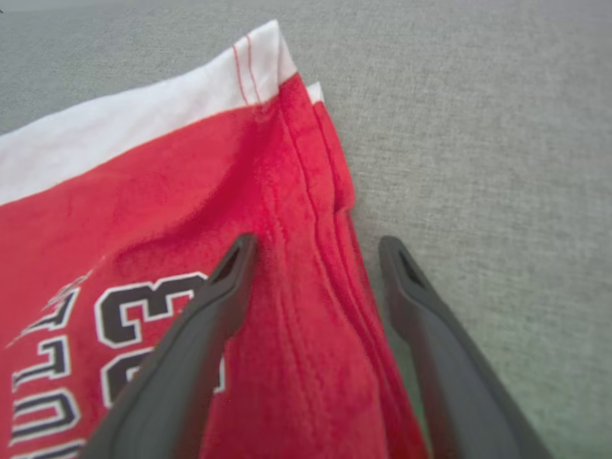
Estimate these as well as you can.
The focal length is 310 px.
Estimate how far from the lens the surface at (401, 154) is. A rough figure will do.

11cm

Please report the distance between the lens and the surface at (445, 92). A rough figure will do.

12cm

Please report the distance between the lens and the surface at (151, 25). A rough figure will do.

19cm

